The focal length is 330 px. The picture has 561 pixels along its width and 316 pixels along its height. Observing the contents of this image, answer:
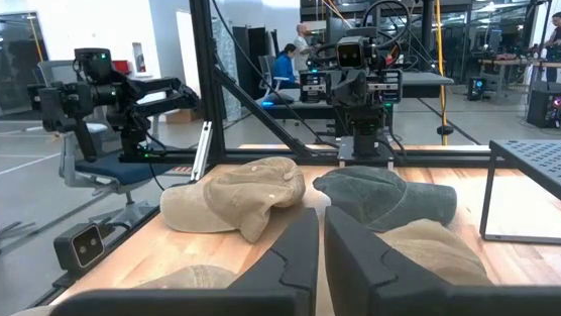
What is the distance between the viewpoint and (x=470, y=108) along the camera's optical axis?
5.674m

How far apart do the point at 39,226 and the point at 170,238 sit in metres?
2.503

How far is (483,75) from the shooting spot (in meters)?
5.307

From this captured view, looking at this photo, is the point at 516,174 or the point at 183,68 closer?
the point at 516,174

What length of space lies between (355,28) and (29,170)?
4202 millimetres

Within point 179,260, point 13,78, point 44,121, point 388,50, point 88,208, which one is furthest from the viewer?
point 13,78

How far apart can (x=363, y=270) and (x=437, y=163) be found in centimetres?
72.9

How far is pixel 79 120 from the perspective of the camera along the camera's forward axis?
0.707 meters

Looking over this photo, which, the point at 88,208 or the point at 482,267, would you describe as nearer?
the point at 482,267

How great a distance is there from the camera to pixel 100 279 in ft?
1.331

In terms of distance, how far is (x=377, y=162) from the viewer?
71.8 centimetres

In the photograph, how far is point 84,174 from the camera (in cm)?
190.1

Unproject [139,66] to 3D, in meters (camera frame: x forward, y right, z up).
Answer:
(5.571, -2.352, 1.538)

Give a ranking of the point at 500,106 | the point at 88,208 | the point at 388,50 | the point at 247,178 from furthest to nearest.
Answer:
the point at 500,106 → the point at 88,208 → the point at 388,50 → the point at 247,178

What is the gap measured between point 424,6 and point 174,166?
1.274m

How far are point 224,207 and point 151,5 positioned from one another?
231.98 inches

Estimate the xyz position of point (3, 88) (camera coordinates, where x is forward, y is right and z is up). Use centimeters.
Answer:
(495.5, -409.5, 103.0)

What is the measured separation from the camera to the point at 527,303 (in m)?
0.034

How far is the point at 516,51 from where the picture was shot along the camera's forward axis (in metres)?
4.843

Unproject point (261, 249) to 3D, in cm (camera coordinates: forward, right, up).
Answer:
(44.5, -2.5, -12.5)

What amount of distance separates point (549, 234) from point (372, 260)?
51.3 centimetres

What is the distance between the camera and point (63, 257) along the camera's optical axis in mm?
406
